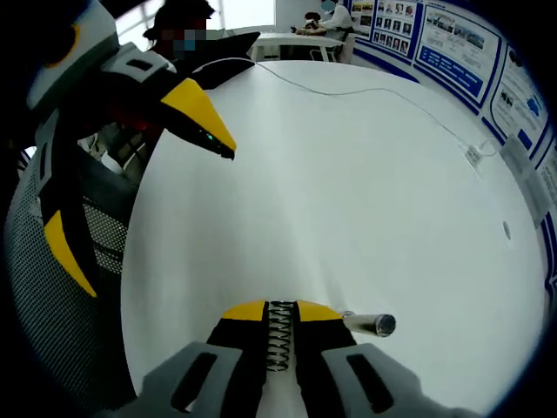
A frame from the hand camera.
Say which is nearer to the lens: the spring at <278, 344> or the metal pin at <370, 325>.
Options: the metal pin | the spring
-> the metal pin
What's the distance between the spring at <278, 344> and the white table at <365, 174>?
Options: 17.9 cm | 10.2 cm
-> 17.9 cm
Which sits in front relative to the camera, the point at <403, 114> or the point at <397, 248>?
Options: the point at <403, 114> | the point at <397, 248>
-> the point at <397, 248>
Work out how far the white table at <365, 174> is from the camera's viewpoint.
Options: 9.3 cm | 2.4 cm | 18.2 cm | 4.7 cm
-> 18.2 cm
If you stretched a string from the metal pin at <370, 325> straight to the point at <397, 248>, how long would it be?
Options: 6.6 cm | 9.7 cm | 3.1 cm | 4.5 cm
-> 9.7 cm
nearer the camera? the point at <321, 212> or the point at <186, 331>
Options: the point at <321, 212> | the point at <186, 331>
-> the point at <186, 331>
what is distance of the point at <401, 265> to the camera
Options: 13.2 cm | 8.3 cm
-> 13.2 cm
